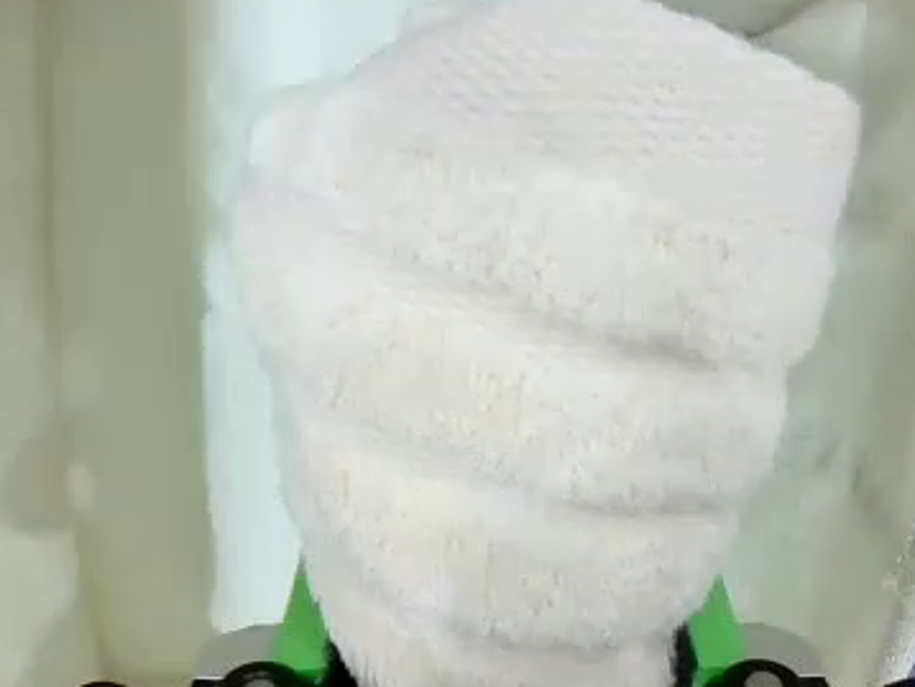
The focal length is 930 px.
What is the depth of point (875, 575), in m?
0.22
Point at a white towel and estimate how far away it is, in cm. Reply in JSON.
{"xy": [532, 246], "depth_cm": 9.6}
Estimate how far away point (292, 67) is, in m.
0.22
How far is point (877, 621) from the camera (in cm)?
21.2
